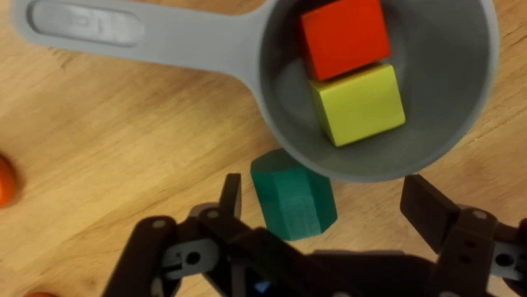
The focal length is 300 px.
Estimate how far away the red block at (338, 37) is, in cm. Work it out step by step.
True size ≈ 3.2 cm
Edge pixels: (307, 49), (383, 21)
Apparent size = √((383 - 307)² + (49 - 21)²) = 81 px
Distance from the camera = focal length × true size / apparent size = 300 × 3.2 / 81 = 11.9 cm
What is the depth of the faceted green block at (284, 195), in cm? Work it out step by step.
True size ≈ 3.7 cm
Edge pixels: (260, 203), (329, 182)
Apparent size = √((329 - 260)² + (203 - 182)²) = 72 px
Distance from the camera = focal length × true size / apparent size = 300 × 3.7 / 72 = 15.4 cm
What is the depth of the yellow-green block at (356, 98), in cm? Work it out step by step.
True size ≈ 2.9 cm
Edge pixels: (351, 74), (366, 137)
Apparent size = √((366 - 351)² + (137 - 74)²) = 65 px
Distance from the camera = focal length × true size / apparent size = 300 × 2.9 / 65 = 13.4 cm
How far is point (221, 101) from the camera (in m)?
0.166
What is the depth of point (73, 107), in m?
0.165
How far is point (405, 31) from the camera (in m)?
0.146
